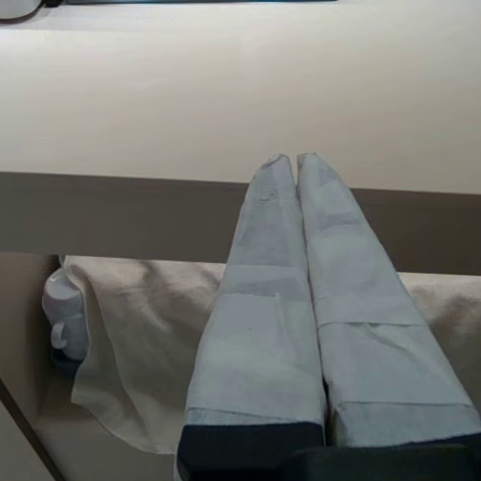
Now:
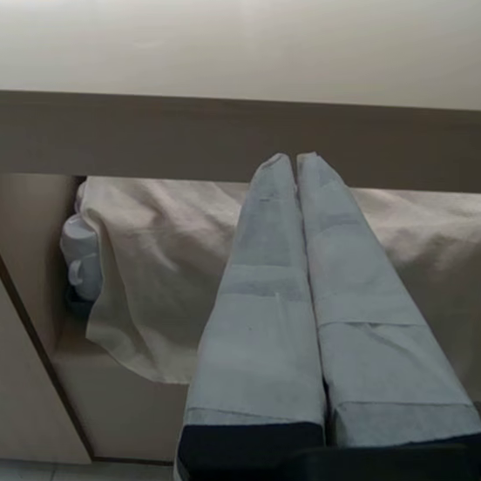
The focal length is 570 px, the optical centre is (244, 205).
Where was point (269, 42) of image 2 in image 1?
[273, 102]
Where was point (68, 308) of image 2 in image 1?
[53, 369]
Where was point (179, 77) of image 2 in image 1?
[166, 151]
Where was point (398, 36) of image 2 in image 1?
[422, 93]
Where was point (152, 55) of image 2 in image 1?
[136, 120]
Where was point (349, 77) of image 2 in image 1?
[367, 150]
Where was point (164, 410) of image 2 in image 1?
[157, 475]
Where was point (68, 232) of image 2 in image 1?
[50, 291]
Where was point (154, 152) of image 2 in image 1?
[138, 233]
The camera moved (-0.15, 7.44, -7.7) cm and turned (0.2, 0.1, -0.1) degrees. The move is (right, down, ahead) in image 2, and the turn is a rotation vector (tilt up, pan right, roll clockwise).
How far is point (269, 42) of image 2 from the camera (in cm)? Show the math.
In image 1: (273, 102)
Lens distortion: small
Corrected for the turn = (273, 102) rotated by (-0.2, -0.1, 0.1) degrees = (272, 104)
Shift in y = 104 - 42 = 62 px
Pixels from centre = 104 - 205 = -101 px
Depth = (focal length × move down - pixels from centre × move ahead) / shift = (570 × 7.44 - (-101) × (-7.7)) / 62 = (4240.8 - 777.7) / 62 = 3463.1 / 62 = 55.9 cm
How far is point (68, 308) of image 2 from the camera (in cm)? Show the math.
In image 1: (53, 369)
Lens distortion: small
Corrected for the turn = (53, 369) rotated by (-0.2, -0.1, 0.1) degrees = (51, 371)
Shift in y = 371 - 308 = 63 px
Pixels from centre = 371 - 205 = 166 px
Depth = (focal length × move down - pixels from centre × move ahead) / shift = (570 × 7.44 - 166 × (-7.7)) / 63 = (4240.8 - (-1278.2)) / 63 = 5519 / 63 = 87.6 cm
